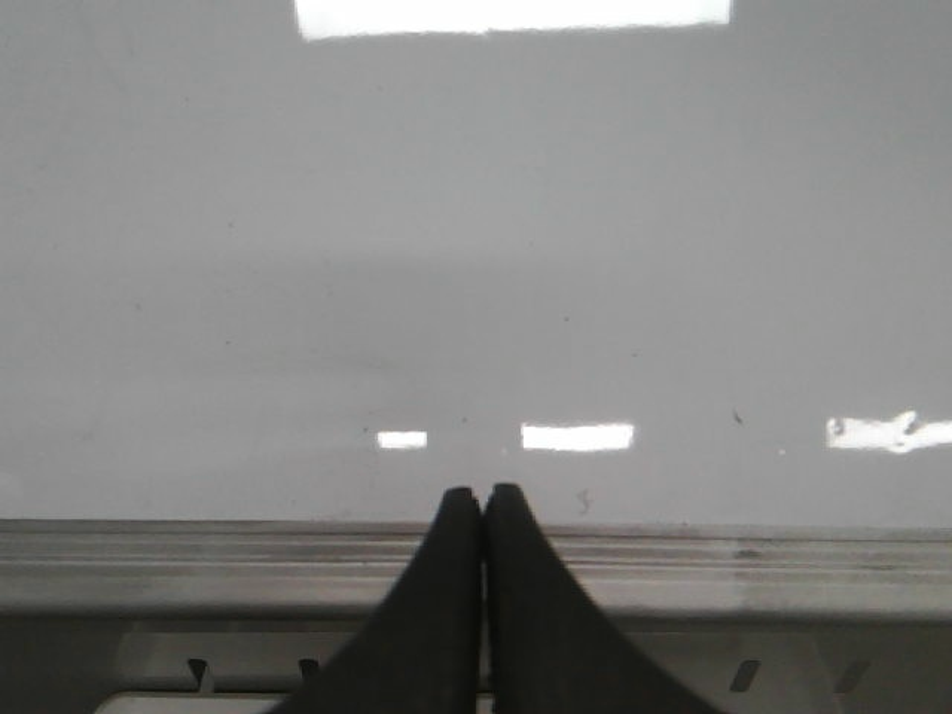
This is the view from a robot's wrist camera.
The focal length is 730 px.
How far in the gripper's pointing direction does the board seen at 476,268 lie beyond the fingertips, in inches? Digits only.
2.8

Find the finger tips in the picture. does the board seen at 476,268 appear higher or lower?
higher

